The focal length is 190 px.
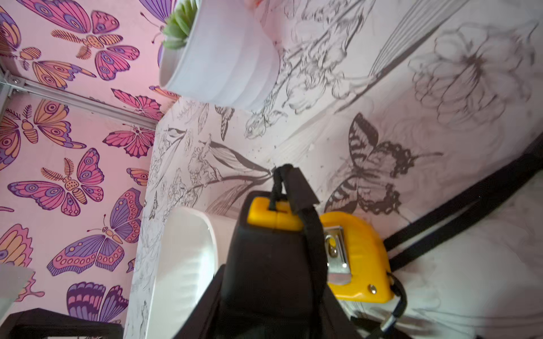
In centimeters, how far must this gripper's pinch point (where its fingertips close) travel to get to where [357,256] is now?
6.5

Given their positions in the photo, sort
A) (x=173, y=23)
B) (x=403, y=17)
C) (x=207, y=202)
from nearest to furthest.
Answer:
(x=403, y=17) < (x=173, y=23) < (x=207, y=202)

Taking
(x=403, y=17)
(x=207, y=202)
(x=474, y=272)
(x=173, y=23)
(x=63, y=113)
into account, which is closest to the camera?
(x=474, y=272)

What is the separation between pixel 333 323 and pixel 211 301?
4.3 centimetres

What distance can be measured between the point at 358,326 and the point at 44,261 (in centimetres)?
84.0

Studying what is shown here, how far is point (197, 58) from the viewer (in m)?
0.177

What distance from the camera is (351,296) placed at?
123 mm

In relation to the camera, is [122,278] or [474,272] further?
[122,278]

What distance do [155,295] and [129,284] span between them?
0.583 m

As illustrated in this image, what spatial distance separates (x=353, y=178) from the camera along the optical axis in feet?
0.520

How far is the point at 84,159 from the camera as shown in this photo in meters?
0.653

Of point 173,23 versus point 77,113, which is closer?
point 173,23

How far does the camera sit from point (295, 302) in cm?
6.4

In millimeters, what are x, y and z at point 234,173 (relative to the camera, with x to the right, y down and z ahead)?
(-48, 10, 290)

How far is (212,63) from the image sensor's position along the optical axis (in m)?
0.188

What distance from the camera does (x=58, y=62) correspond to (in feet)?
1.686

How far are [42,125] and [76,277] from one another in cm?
46.1

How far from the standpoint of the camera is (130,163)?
741mm

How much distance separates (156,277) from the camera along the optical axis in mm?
261

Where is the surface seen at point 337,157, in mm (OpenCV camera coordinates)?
(64, -7, 172)

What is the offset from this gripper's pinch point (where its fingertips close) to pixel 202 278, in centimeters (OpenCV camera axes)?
(-10.0, 11.0, 19.9)

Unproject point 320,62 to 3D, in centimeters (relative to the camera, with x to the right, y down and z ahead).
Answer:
(5.7, -10.4, 20.4)

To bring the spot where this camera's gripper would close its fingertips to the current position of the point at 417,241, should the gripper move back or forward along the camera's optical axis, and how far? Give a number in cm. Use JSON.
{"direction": "forward", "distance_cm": 2.6}

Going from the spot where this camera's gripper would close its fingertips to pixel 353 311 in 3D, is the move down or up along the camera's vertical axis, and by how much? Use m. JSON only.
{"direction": "down", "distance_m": 0.050}

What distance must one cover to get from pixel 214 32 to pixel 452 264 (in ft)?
0.774

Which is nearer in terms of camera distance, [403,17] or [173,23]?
[403,17]

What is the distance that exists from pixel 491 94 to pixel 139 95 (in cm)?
79.8
